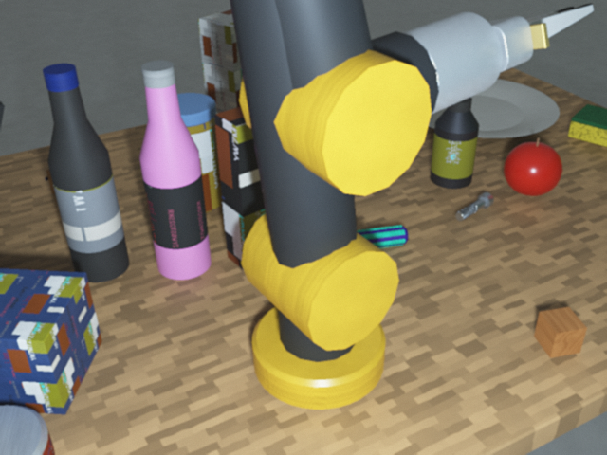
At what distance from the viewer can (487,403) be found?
0.59 meters

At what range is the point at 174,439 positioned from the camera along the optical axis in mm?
567

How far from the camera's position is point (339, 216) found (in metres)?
0.51

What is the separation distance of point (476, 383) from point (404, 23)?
11.857 ft

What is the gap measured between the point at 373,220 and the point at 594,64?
2.94 m

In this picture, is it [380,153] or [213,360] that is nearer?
[380,153]

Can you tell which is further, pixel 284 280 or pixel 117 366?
pixel 117 366

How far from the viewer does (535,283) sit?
732mm

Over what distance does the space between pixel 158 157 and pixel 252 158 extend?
3.63 inches

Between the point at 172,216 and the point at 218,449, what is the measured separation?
25.0 cm

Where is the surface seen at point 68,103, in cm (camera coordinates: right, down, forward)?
(-22.2, -11.7, 64.9)

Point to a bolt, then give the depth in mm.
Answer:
[475, 206], 841 mm

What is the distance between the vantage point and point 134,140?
1.04 meters

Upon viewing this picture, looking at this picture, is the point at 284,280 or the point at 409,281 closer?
the point at 284,280

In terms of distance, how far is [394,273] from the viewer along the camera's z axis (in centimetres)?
56.0

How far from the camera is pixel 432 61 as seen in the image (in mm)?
484

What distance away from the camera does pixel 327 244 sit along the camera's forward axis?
1.708ft

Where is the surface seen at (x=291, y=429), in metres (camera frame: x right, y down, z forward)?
(-0.010, 0.169, 0.573)
